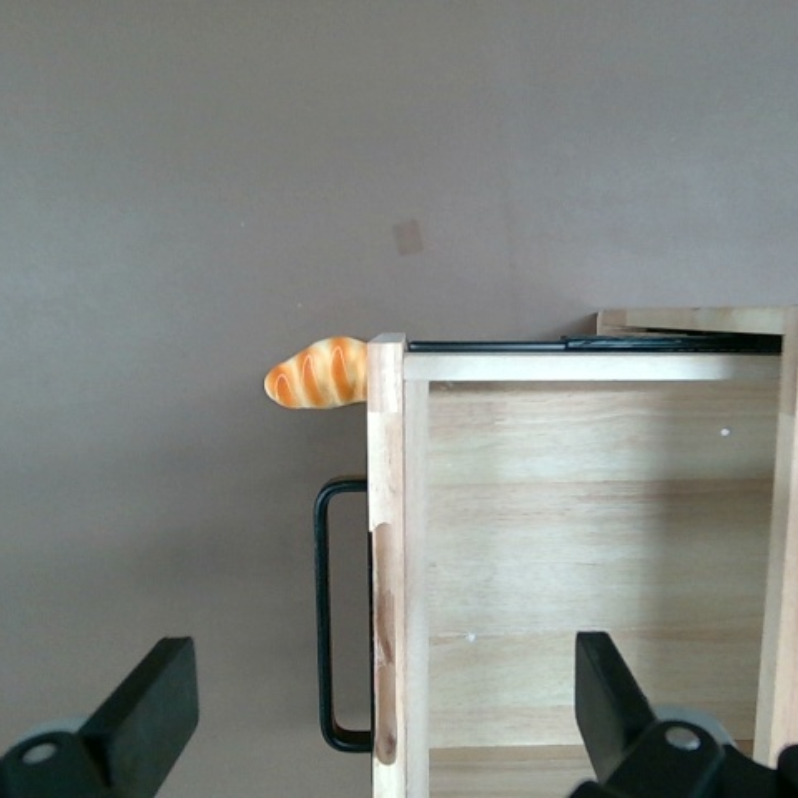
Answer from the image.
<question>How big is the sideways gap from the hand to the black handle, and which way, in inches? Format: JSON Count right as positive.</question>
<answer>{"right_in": -1.3}</answer>
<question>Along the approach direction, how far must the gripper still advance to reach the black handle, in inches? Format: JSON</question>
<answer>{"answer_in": 7.6}</answer>
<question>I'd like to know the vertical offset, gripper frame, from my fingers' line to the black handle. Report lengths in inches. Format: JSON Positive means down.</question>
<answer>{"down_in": 7.1}</answer>
